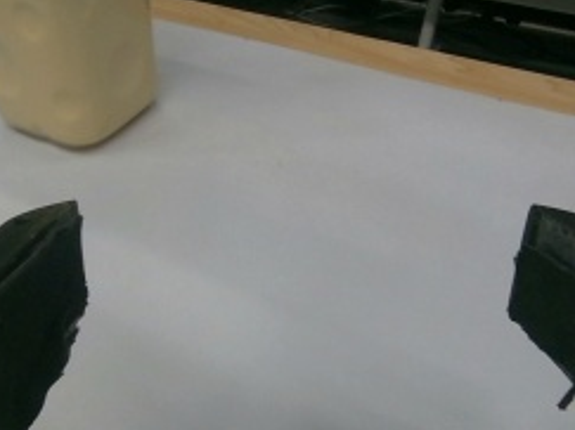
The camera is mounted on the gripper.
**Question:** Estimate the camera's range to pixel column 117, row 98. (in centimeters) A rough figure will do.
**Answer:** Pixel column 117, row 98 sits about 29 cm away.

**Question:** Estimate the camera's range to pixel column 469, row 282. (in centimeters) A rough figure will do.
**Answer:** Pixel column 469, row 282 sits about 24 cm away.

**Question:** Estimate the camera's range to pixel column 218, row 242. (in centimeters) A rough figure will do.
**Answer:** Pixel column 218, row 242 sits about 25 cm away.

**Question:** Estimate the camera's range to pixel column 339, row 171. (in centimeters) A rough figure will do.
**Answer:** Pixel column 339, row 171 sits about 30 cm away.

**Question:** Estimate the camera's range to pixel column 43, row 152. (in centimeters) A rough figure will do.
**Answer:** Pixel column 43, row 152 sits about 30 cm away.

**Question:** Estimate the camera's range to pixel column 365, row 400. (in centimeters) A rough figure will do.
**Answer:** Pixel column 365, row 400 sits about 20 cm away.

